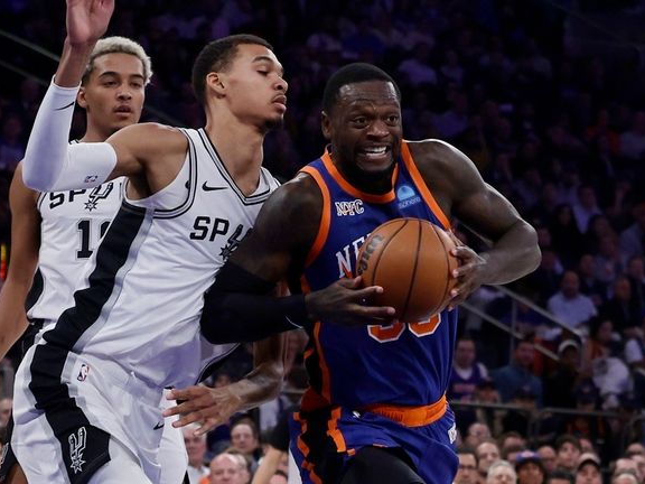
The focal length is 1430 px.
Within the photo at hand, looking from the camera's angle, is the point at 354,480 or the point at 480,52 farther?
the point at 480,52

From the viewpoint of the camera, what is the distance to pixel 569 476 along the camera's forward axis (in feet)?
34.4

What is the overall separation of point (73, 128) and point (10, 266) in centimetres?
779

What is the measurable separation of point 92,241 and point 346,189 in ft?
3.90

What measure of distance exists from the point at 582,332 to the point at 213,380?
15.0 ft

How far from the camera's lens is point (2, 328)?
5.68 meters

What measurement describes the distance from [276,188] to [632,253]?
38.4ft

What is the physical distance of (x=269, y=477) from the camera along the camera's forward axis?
28.8 ft

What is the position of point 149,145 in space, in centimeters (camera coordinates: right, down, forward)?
(-57, -32, 471)

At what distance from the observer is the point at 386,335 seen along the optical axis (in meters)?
4.72

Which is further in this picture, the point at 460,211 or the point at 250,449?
the point at 250,449

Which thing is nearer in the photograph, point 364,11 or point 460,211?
point 460,211

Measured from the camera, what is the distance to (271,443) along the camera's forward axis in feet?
30.5

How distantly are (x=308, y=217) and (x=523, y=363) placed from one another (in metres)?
8.96

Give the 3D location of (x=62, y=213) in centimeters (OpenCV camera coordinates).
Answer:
(-101, -11, 554)

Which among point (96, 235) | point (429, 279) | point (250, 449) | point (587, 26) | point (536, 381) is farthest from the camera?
point (587, 26)

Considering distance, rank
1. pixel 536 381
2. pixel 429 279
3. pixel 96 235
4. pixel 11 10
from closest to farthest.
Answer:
pixel 429 279, pixel 96 235, pixel 536 381, pixel 11 10

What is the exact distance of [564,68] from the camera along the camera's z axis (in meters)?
18.8

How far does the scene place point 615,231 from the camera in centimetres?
1628

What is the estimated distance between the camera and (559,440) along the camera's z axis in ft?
39.6

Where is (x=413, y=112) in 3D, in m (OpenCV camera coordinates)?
(1.04, -1.48, 16.46)

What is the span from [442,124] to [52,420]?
1224 cm

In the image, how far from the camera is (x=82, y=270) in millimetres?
5279
